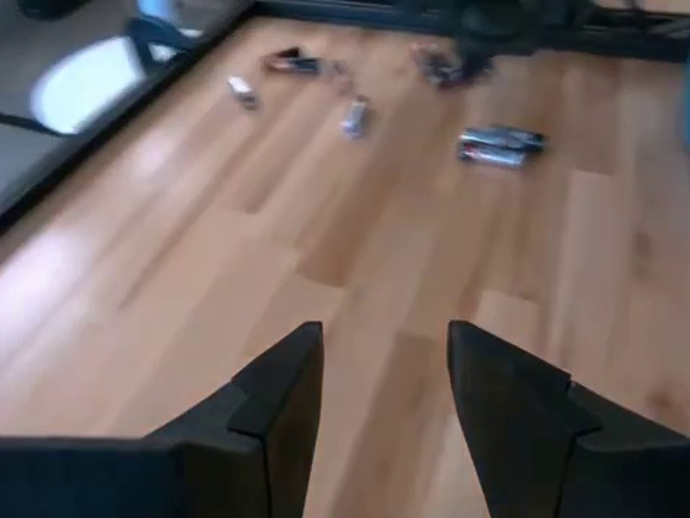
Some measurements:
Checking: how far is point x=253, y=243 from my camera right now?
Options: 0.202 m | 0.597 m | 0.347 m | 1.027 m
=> 0.347 m
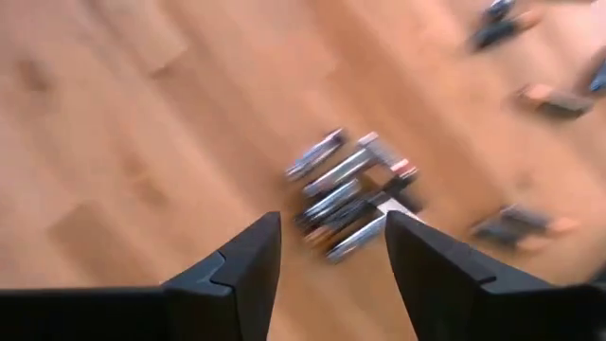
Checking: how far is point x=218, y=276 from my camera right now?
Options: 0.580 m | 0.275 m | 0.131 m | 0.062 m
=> 0.062 m
